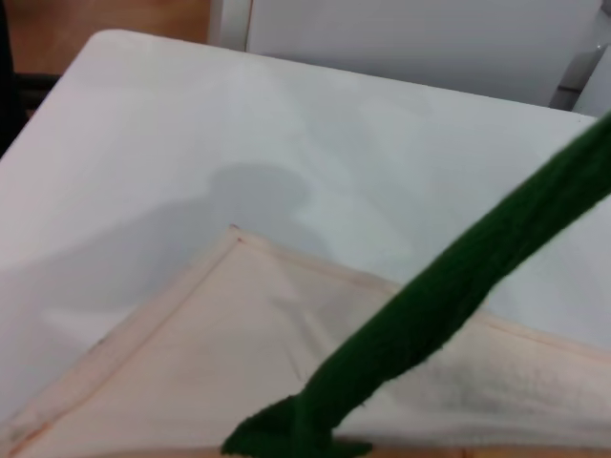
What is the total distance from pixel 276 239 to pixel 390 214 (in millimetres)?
87

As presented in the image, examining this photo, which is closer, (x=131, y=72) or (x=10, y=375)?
(x=10, y=375)

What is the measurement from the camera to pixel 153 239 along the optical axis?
339mm

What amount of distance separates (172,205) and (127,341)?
103mm

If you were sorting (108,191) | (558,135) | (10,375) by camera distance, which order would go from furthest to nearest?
(558,135) → (108,191) → (10,375)

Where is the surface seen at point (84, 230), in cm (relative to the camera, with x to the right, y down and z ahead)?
(-13.0, 0.0, 33.4)

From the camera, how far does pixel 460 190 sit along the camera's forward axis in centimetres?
42.9

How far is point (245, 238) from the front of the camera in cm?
35.2

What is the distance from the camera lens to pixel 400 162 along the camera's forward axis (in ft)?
1.45

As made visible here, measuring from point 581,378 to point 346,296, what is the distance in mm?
135

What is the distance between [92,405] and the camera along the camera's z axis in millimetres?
260

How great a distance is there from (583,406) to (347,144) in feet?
0.80

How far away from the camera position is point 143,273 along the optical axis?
0.32 meters

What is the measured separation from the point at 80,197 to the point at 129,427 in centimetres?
15.7

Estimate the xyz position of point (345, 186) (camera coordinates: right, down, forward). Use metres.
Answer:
(0.023, -0.031, 0.408)

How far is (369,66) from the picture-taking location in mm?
559

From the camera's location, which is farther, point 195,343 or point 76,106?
point 76,106

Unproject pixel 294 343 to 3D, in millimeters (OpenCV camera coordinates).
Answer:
(-9, 59, 302)

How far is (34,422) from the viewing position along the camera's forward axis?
0.25 meters

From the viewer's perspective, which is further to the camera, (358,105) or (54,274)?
(358,105)

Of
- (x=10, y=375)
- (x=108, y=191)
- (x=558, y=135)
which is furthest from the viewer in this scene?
(x=558, y=135)

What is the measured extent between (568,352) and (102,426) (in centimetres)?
24.9

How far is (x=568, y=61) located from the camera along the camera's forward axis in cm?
55.3
